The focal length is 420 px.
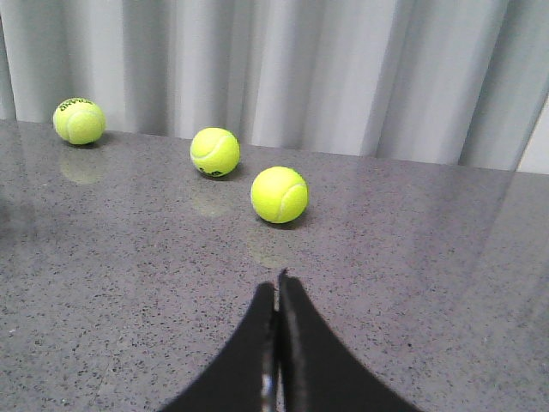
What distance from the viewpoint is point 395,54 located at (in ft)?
2.177

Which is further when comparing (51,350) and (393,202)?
(393,202)

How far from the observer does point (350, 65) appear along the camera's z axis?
0.667 metres

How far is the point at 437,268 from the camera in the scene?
1.503ft

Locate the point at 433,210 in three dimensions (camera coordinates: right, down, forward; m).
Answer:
(0.221, 0.020, 0.581)

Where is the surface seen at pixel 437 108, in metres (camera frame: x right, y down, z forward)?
(0.275, -0.146, 0.708)

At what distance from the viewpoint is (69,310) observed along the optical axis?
13.55 inches

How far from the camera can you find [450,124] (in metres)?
0.715

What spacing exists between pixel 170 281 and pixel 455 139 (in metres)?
0.560

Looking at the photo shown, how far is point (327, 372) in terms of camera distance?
7.1cm

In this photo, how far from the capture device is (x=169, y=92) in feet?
2.287

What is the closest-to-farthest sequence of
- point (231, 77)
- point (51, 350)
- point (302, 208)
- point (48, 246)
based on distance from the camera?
point (51, 350), point (48, 246), point (302, 208), point (231, 77)

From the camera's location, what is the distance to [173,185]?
1.810 feet

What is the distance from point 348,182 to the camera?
629mm

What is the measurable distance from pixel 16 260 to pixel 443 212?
1.659 ft

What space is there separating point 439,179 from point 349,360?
26.05 inches

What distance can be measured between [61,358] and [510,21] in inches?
28.60

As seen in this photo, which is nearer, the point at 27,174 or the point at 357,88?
the point at 27,174

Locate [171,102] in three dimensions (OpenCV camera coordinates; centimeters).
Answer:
(-16.5, -15.5, 70.2)

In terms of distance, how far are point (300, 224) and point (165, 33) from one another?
375mm

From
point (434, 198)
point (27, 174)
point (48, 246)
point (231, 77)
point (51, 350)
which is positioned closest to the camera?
point (51, 350)

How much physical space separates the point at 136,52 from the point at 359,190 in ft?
1.289

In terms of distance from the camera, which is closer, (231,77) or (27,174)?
(27,174)
